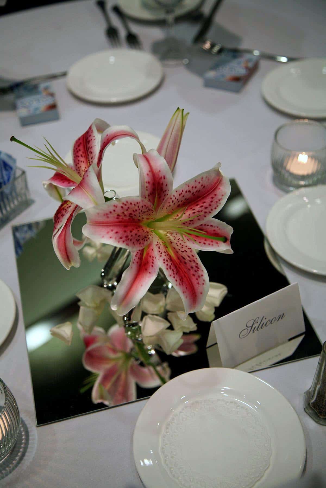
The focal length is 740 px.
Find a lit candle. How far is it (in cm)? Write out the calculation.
Pixel: (302, 164)
Opposite edges: (284, 162), (320, 166)
Apparent size = √((320 − 284)² + (166 − 162)²) = 36 px
True size ≈ 4.5 cm
Depth = focal length × true size ÷ apparent size = 740 × 4.5 ÷ 36 = 92.5 cm
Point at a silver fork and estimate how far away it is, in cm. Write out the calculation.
Pixel: (129, 34)
Opposite edges: (115, 5), (138, 48)
Apparent size = √((138 − 115)² + (48 − 5)²) = 49 px
True size ≈ 8.2 cm
Depth = focal length × true size ÷ apparent size = 740 × 8.2 ÷ 49 = 123.8 cm
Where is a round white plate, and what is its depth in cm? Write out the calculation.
Pixel: (115, 76)
Opposite edges: (67, 81), (163, 71)
Apparent size = √((163 − 67)² + (81 − 71)²) = 97 px
True size ≈ 14.8 cm
Depth = focal length × true size ÷ apparent size = 740 × 14.8 ÷ 97 = 112.9 cm
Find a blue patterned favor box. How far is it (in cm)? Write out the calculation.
Pixel: (231, 71)
Opposite edges: (204, 83), (258, 59)
Apparent size = √((258 − 204)² + (83 − 59)²) = 59 px
True size ≈ 9.0 cm
Depth = focal length × true size ÷ apparent size = 740 × 9.0 ÷ 59 = 112.9 cm
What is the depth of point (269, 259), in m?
0.874
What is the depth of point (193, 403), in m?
0.747
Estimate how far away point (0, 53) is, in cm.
123.7
